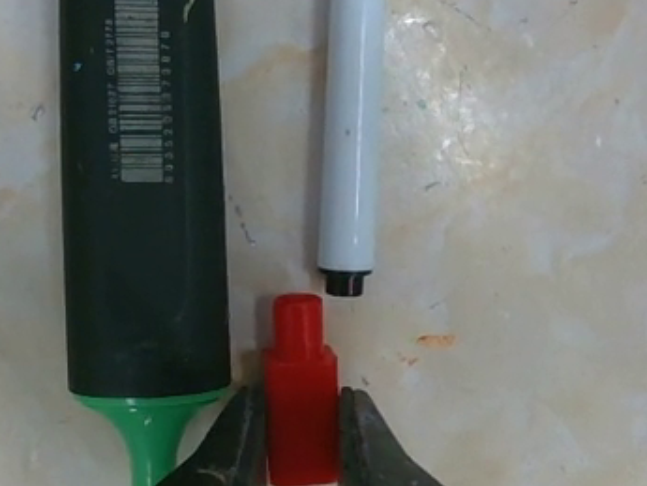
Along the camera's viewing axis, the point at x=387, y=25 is 15 cm out.
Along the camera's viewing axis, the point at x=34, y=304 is 14 cm out.
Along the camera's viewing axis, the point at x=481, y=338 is 16 cm out.
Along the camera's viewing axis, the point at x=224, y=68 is 14 cm out.
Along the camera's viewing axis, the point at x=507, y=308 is 16 cm out.
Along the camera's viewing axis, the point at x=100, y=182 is 13 cm out.
